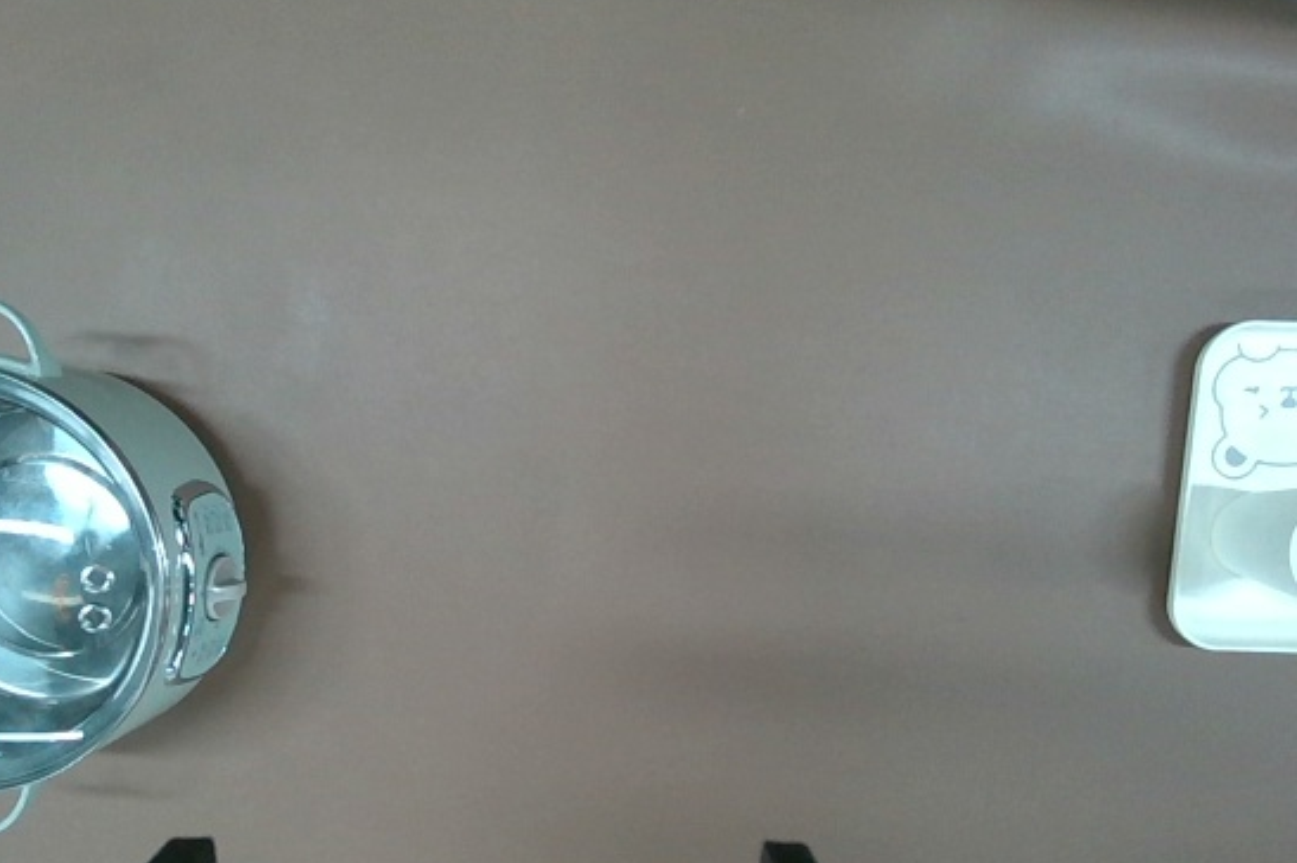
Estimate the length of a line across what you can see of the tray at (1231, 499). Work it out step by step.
Actual size: about 21.9 cm
Opposite edges: (1231, 325), (1231, 650)
Size in the image = 650 - 325 = 325 px
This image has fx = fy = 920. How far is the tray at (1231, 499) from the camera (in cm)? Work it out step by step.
Depth = focal length * actual size / size in the image = 920 * 21.9 / 325 = 62.0 cm
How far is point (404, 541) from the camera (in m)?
0.634
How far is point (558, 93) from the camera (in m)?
0.597
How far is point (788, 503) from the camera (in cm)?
62.7
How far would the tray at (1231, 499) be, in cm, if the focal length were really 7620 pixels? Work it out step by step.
Depth = focal length * actual size / size in the image = 7620 * 21.9 / 325 = 513.5 cm
